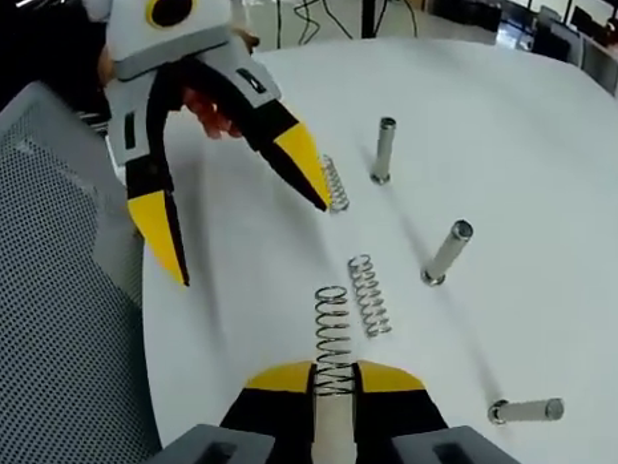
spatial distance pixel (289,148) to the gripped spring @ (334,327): 0.106 m
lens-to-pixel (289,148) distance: 0.144 m
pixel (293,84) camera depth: 0.343 m
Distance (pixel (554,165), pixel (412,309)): 0.271 m
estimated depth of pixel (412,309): 0.165 m
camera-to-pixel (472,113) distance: 0.288 m
